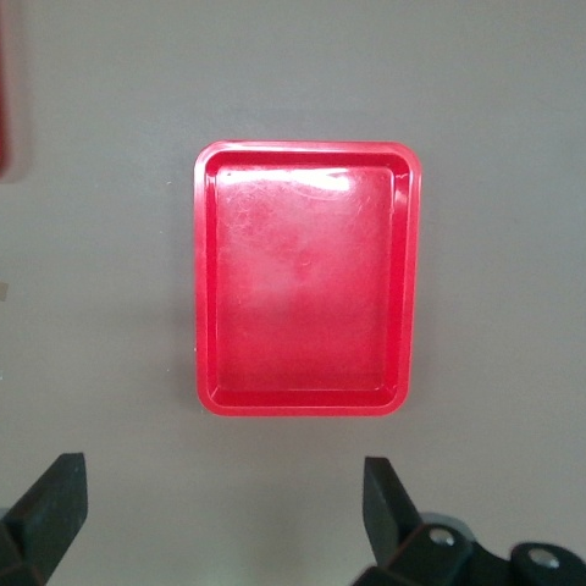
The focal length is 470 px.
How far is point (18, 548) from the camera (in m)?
0.110
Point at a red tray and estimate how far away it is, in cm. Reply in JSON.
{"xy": [308, 225], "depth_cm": 58.4}
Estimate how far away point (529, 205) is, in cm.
58.5
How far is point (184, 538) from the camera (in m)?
0.650
